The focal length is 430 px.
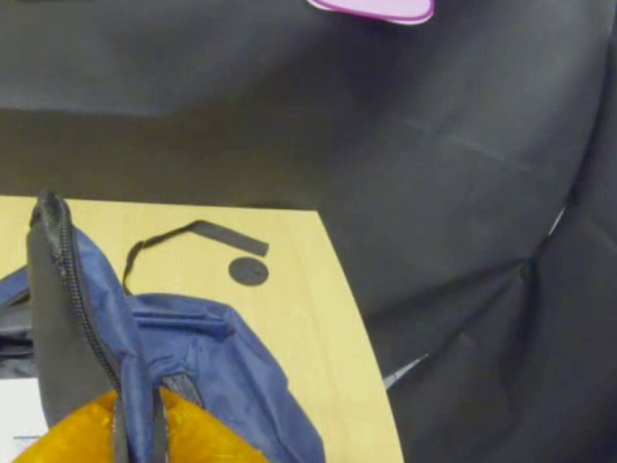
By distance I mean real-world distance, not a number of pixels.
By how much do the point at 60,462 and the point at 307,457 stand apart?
34.0 cm

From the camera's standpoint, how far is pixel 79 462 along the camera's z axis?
79 mm

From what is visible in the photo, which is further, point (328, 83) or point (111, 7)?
point (328, 83)

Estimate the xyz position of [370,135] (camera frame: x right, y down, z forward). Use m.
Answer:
(0.101, -0.159, 0.635)

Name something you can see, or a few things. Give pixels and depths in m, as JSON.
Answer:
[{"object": "blue schoolbag", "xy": [209, 360], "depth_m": 0.414}]

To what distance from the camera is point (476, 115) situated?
2.032ft

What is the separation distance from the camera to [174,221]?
656 millimetres

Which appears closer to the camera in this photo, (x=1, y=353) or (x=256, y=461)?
(x=256, y=461)

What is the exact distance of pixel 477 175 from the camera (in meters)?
0.69

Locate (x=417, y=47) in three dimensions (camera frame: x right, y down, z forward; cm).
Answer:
(17.5, -27.6, 54.1)

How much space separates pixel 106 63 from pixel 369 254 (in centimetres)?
55.8

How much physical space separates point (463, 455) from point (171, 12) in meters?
1.06

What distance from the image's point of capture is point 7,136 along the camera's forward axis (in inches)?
19.83

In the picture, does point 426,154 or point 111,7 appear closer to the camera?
point 111,7

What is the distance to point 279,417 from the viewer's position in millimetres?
383

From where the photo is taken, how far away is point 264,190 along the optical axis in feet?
2.31

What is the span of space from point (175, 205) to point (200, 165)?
0.10 meters

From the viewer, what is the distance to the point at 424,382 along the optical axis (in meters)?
0.96
